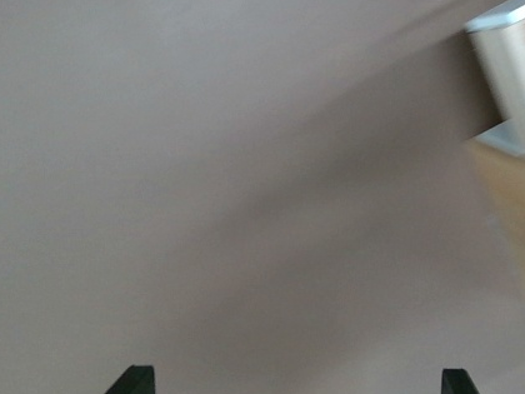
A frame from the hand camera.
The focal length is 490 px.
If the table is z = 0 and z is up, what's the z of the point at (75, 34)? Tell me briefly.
Its height is 0.0 centimeters.
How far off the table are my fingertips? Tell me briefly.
The drop is 39.7 centimeters.
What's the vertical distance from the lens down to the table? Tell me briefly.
The camera is at 53.4 centimeters.
